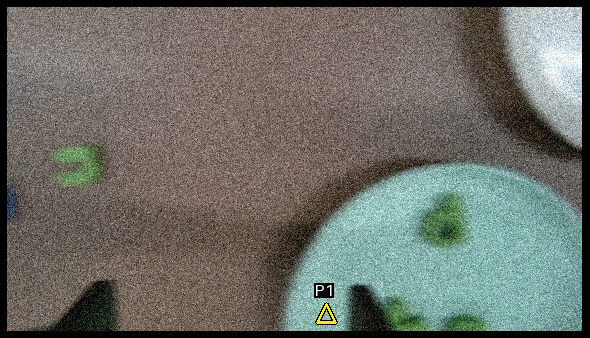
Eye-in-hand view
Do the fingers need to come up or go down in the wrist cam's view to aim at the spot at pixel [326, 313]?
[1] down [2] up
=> 1
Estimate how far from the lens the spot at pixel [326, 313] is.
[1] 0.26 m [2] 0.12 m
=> 1
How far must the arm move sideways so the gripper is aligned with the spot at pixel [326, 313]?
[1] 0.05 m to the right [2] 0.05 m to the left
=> 1
